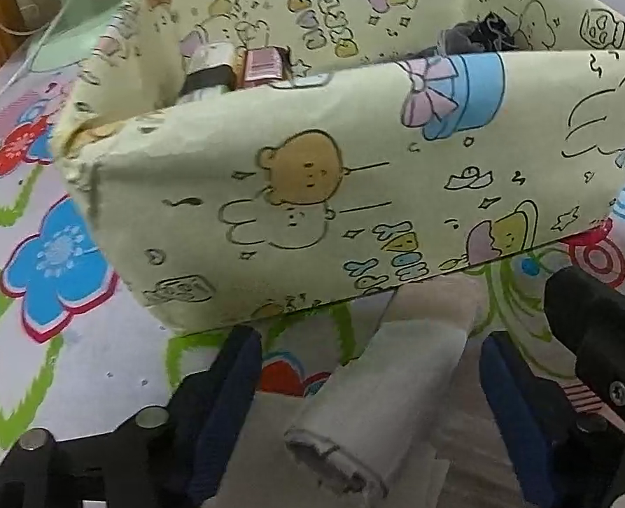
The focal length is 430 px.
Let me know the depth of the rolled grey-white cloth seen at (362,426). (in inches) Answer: 3.7 inches
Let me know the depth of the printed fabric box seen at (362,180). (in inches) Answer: 4.2 inches
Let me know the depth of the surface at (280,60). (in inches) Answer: 6.9 inches
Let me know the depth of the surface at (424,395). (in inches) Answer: 4.3 inches
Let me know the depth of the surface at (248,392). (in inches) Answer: 4.1 inches
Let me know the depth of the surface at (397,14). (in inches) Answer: 8.4 inches
